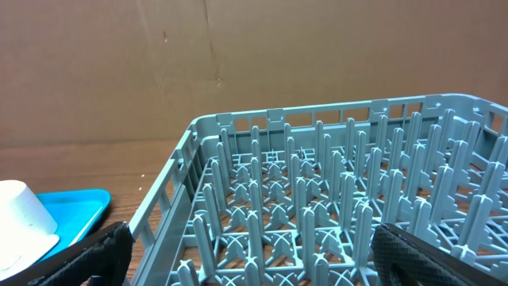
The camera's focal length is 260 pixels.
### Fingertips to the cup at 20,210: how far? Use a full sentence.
The gap between the jaw tips and the cup at 20,210 is about 383 millimeters.

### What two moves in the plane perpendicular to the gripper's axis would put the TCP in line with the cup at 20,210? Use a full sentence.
In the gripper's own frame, pointing the fingers straight at the cup at 20,210 calls for a shift of 300 millimeters left and 145 millimeters down.

